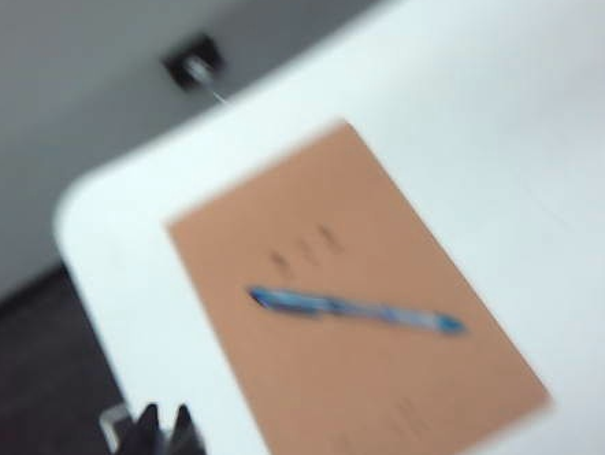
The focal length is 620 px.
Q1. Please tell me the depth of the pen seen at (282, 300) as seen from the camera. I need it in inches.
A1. 18.6 inches

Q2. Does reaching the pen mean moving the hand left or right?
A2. Right

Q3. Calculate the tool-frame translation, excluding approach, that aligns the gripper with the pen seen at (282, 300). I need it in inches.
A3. Right 2.0 inches, down 9.0 inches

